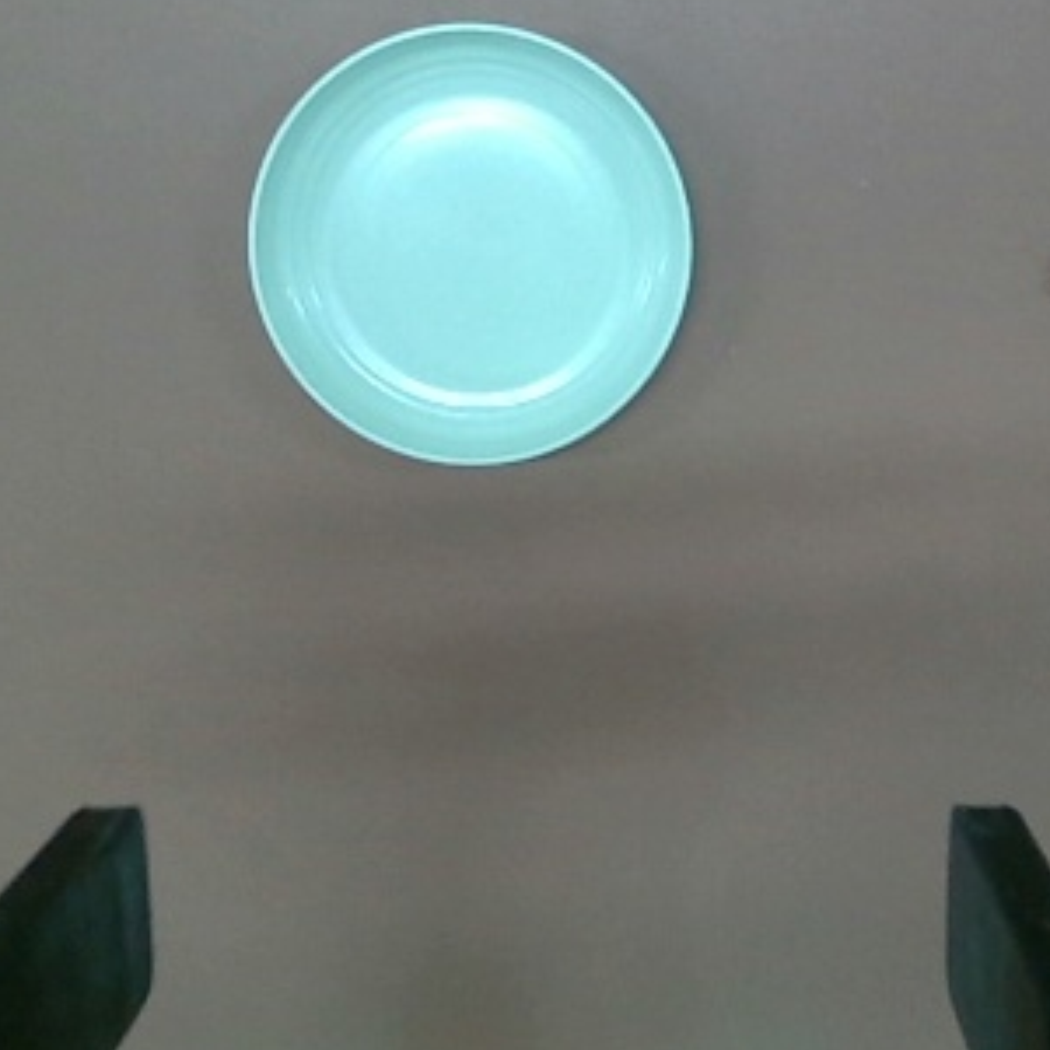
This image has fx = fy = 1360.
Question: Is the round pale mint-green plate at (467, 229)'s width under 40 centimetres? Write 1 for yes and 0 for no.
Answer: 1

